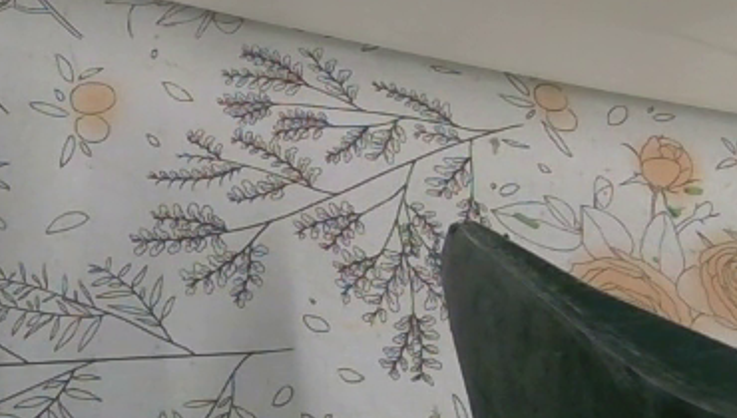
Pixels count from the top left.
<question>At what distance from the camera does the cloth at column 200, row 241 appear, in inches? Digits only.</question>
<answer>8.7</answer>
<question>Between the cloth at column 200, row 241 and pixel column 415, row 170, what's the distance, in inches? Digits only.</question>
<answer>2.6</answer>
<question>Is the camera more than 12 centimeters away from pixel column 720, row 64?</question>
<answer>yes</answer>
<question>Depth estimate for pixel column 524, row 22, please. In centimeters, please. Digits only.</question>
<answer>23.1</answer>
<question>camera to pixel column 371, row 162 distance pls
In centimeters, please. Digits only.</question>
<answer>24.7</answer>
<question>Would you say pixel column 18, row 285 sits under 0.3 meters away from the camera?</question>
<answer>yes</answer>
